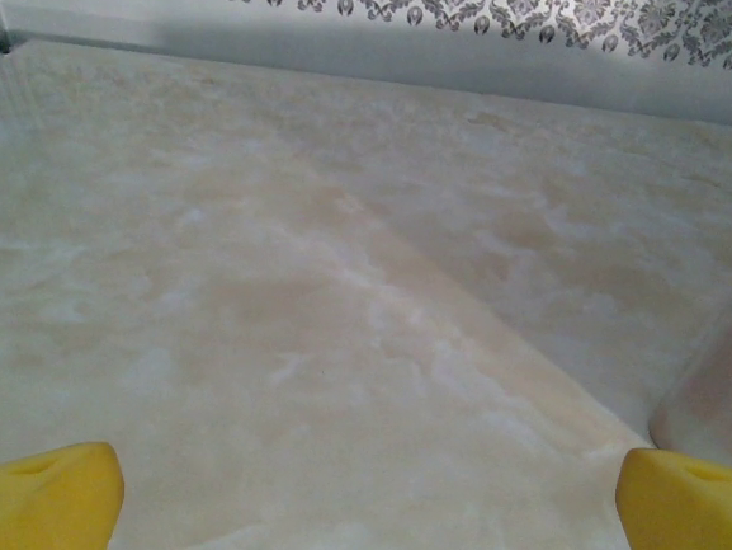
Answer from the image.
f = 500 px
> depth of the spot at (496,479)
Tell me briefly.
Looking through the camera, the spot at (496,479) is about 0.164m away.
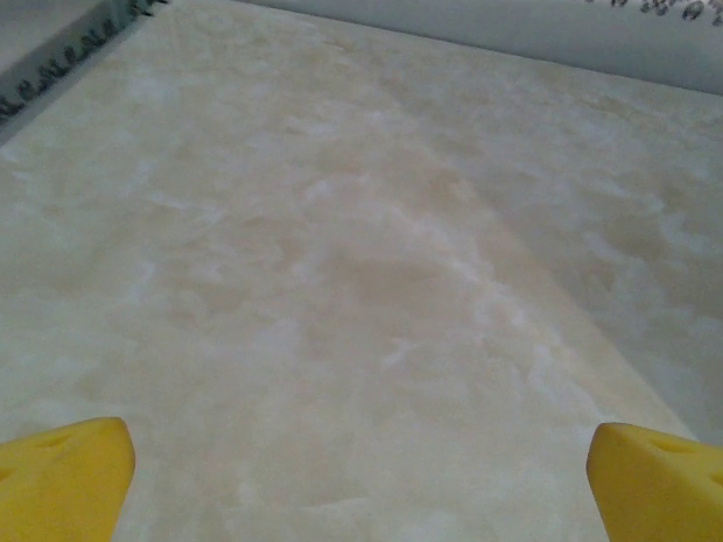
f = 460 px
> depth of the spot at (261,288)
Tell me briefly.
Looking through the camera, the spot at (261,288) is about 0.206m away.
